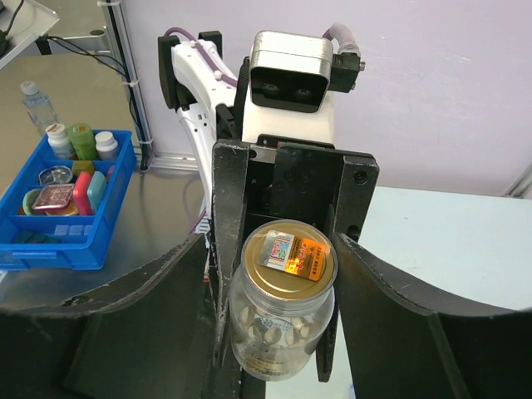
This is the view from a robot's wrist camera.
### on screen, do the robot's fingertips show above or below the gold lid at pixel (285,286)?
above

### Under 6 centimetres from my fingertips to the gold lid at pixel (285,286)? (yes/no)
yes

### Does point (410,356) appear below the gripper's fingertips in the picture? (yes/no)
yes

